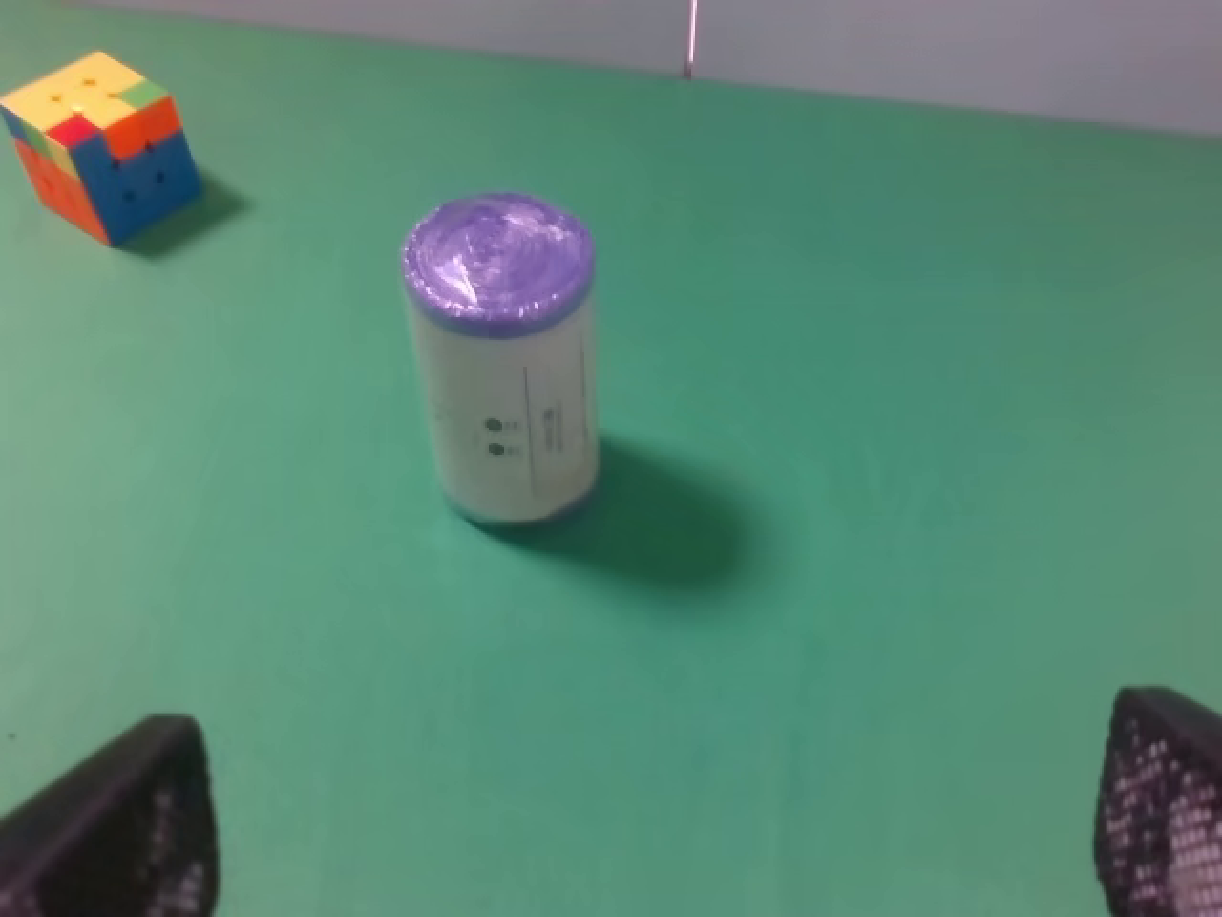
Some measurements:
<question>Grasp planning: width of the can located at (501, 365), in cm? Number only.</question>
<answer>5.9</answer>
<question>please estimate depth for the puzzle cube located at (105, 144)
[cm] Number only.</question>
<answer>52.3</answer>
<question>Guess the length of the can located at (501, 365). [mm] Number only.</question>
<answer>121</answer>
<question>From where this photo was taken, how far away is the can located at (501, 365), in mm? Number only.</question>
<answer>373</answer>
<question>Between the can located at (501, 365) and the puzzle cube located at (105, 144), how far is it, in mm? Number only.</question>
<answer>266</answer>
